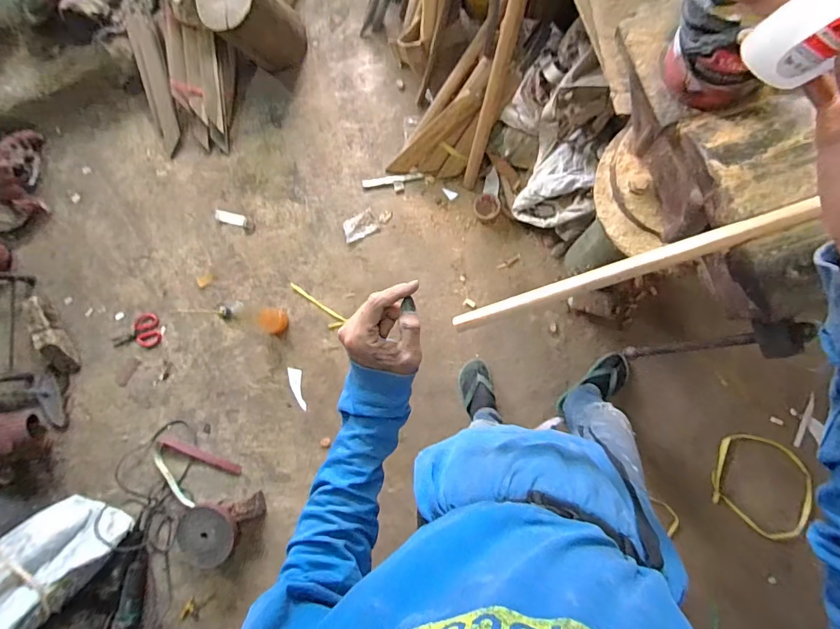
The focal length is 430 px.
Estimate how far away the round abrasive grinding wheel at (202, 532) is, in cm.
143.5
